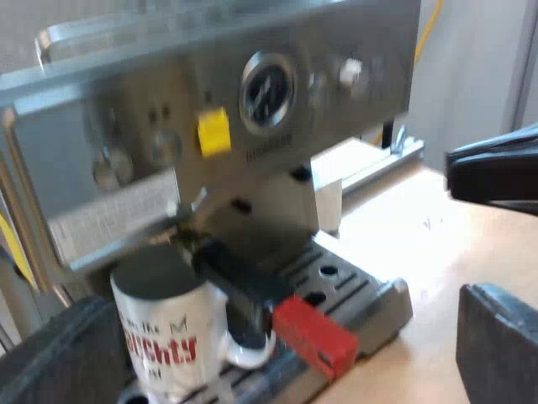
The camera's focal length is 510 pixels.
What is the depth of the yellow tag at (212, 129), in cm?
27.8
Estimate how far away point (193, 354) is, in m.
0.385
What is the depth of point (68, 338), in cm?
9.7
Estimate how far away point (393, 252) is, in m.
0.633
